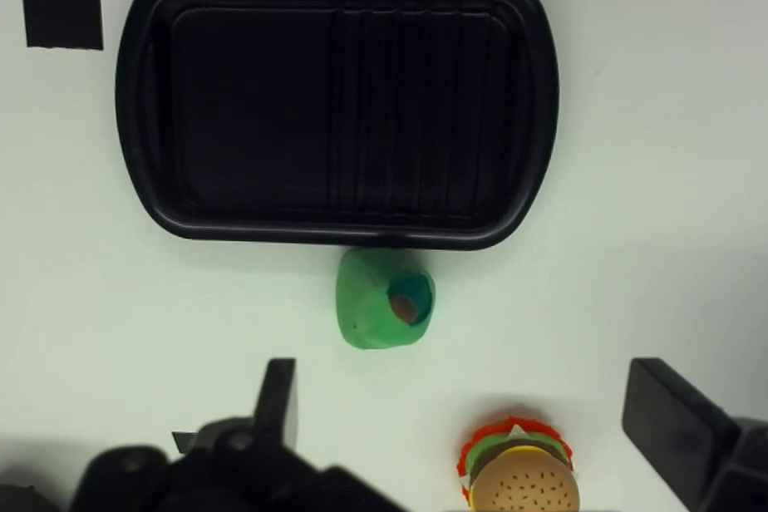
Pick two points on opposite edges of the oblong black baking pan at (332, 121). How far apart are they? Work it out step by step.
True span ≈ 25.7 cm
Opposite edges: (118, 124), (555, 124)
Span in the image = 555 − 118 = 437 px
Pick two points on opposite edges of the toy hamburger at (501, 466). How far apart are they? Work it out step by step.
True span ≈ 7.5 cm
Opposite edges: (457, 466), (571, 466)
Span in the image = 571 − 457 = 114 px
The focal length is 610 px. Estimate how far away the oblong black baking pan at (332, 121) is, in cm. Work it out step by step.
Distance = focal length × true span ÷ span in the image = 610 × 25.7 ÷ 437 = 35.9 cm
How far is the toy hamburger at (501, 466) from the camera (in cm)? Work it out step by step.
Distance = focal length × true span ÷ span in the image = 610 × 7.5 ÷ 114 = 40.1 cm
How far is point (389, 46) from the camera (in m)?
0.368
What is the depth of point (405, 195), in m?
0.389
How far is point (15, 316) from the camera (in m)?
0.439
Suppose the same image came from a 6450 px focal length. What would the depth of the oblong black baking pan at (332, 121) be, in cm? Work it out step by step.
Distance = focal length × true span ÷ span in the image = 6450 × 25.7 ÷ 437 = 379.3 cm
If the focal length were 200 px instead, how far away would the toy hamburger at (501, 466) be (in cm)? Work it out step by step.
Distance = focal length × true span ÷ span in the image = 200 × 7.5 ÷ 114 = 13.2 cm
